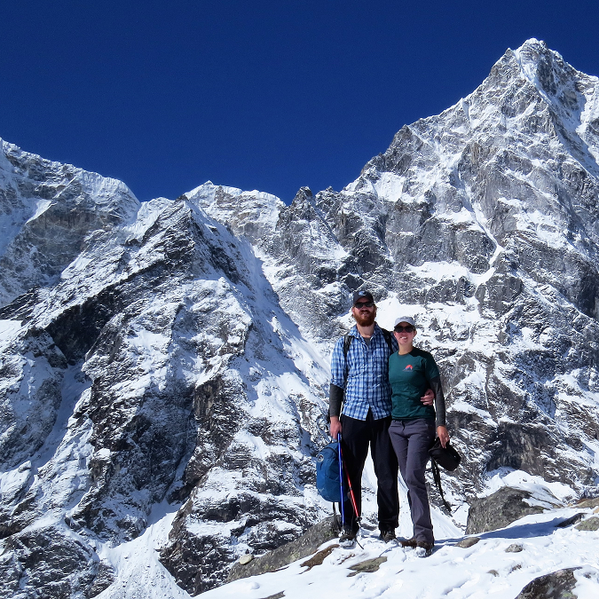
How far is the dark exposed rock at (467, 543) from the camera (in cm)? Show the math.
Edges: (455, 545), (480, 539)
Physical span: about 36.9 cm
Apparent span = sqrt((480 - 455)^2 + (545 - 539)^2) = 26 px
Focal length: about 550 px
Distance from the camera = focal length * physical span / apparent span = 550 * 36.9 / 26 = 780.6 cm
